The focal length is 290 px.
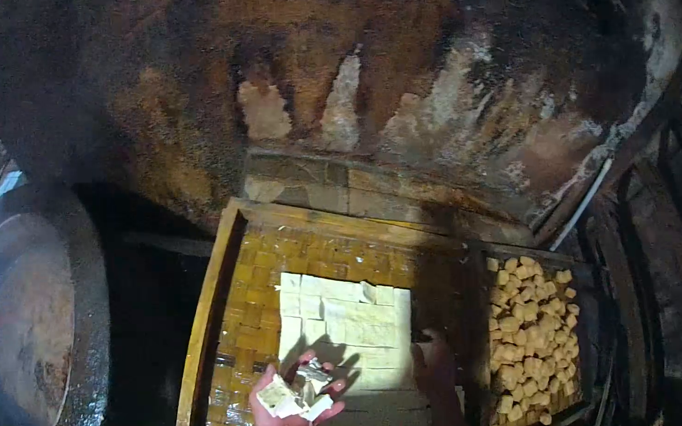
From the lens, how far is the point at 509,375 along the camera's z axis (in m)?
0.58

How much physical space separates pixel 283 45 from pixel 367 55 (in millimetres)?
211

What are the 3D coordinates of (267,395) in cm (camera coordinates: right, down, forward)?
(-9.8, 25.0, 32.7)

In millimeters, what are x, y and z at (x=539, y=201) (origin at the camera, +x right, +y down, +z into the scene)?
(922, -78, 1097)

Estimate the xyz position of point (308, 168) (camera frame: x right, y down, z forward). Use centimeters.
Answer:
(-10.2, -14.3, 91.0)

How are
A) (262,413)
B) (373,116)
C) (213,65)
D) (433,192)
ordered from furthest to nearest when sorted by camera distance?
(433,192)
(373,116)
(213,65)
(262,413)

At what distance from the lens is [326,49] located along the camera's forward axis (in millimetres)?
636

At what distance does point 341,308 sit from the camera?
0.54m

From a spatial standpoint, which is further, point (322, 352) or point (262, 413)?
point (322, 352)

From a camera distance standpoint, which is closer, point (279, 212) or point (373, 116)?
point (279, 212)

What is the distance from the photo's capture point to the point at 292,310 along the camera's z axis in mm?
507

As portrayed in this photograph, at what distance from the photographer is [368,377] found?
0.48 metres

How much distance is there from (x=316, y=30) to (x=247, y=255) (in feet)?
1.81

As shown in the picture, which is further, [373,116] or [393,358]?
[373,116]

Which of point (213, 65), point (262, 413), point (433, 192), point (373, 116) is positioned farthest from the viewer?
point (433, 192)

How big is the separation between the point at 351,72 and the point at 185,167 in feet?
2.26

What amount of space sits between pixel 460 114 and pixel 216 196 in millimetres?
950

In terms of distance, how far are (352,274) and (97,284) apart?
64.5cm

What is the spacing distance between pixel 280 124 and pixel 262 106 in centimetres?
8.3

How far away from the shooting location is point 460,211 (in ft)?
3.14

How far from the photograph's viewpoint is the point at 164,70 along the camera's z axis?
0.63m

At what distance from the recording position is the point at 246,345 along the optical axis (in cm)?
47.0

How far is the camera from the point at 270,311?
1.690ft
